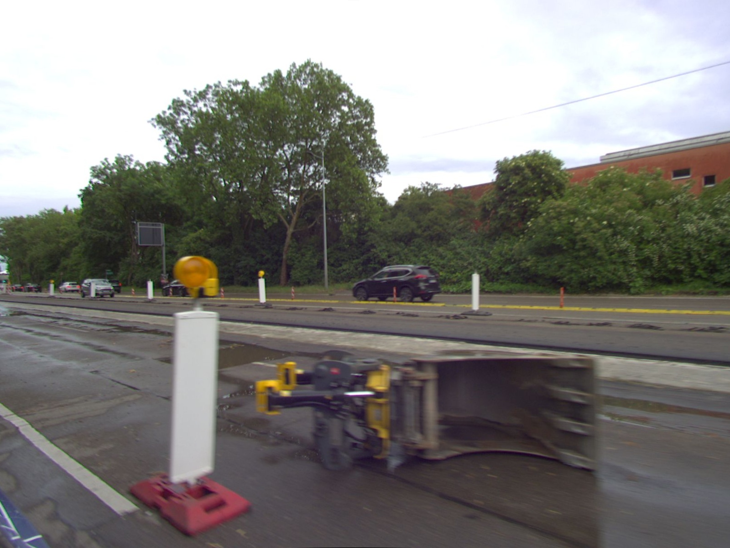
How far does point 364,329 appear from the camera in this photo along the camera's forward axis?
11616mm

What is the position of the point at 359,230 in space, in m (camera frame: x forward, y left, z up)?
(35.13, 0.44, 3.22)

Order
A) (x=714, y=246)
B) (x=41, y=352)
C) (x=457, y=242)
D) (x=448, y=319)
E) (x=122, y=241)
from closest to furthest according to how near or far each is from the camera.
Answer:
(x=41, y=352) < (x=448, y=319) < (x=714, y=246) < (x=457, y=242) < (x=122, y=241)

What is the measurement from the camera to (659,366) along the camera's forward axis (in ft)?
22.7

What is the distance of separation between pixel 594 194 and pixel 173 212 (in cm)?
5015

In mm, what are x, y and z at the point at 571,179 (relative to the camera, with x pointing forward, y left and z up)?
(30968, -13950, 6198)

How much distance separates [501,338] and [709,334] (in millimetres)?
3953

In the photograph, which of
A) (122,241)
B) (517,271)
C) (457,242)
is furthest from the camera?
(122,241)

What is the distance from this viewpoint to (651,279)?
21020mm

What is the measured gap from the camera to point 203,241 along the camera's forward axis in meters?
49.2

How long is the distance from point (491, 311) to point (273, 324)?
7.48m

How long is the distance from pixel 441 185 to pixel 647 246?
1537 centimetres

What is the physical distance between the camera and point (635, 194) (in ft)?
78.9

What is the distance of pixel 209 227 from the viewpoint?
2093 inches

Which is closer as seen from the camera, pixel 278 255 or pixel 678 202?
pixel 678 202

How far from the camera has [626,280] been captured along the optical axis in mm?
20421

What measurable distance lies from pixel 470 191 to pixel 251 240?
65.5ft

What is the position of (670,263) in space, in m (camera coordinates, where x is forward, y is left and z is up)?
(20.07, -13.29, 0.45)

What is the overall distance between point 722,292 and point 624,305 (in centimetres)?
544

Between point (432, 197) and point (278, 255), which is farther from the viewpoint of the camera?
point (278, 255)

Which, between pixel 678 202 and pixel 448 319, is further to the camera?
pixel 678 202

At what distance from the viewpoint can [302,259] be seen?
120ft

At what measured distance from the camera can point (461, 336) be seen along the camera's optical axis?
9997 millimetres
